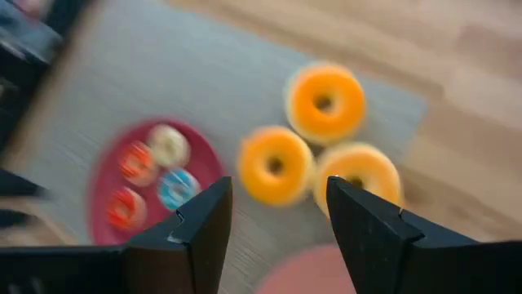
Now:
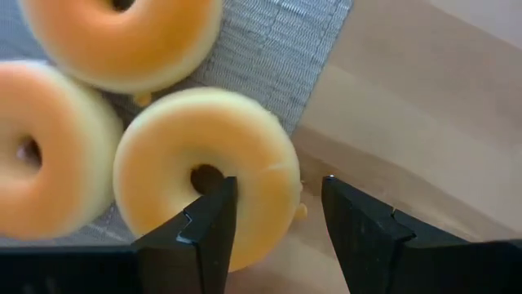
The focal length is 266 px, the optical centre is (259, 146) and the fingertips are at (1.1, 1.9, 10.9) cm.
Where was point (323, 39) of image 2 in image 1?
[411, 126]
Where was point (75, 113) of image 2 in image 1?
[304, 151]
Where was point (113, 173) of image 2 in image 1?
[317, 178]
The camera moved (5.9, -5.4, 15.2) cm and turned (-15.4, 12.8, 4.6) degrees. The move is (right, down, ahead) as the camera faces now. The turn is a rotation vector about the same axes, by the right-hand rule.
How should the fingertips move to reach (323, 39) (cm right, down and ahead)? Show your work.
In image 1: (411, 126)
Lens distortion: small, but the parallax is too slight for a reliable depth
Estimated depth ~ 12.6 cm
Right of the camera = (x - centre x) * depth / focal length = (323 - 259) * 12.6 / 266 = 3.0 cm
Down from the camera = (y - centre y) * depth / focal length = (39 - 146) * 12.6 / 266 = -5.1 cm
Offset = (right, down, depth) - fingertips = (3.0, -5.1, 12.6) - (1.1, 1.9, 10.9) = (1.9, -7.0, 1.7) cm
Would the fingertips close on that exact spot? no
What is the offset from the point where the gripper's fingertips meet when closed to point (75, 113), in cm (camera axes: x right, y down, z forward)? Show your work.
In image 1: (304, 151)
Lens distortion: small
With the camera's turn undone = (304, 151) rotated by (15.4, -12.8, -4.6) degrees = (242, 77)
Shift in x = 242 - 75 = 167 px
Pixels from centre = 242 - 259 = -17 px
Depth = (focal length * move right - pixels from centre * move ahead) / shift = (266 * 5.9 - (-17) * 15.2) / 167 = (1569.4 - (-258.4)) / 167 = 1827.8 / 167 = 10.9 cm
Right of the camera = (x - centre x) * depth / focal length = (75 - 259) * 10.9 / 266 = -7.5 cm
Down from the camera = (y - centre y) * depth / focal length = (113 - 146) * 10.9 / 266 = -1.4 cm
Offset = (right, down, depth) - fingertips = (-7.5, -1.4, 10.9) - (1.1, 1.9, 10.9) = (-8.6, -3.3, 0.0) cm
Would the fingertips close on that exact spot? no
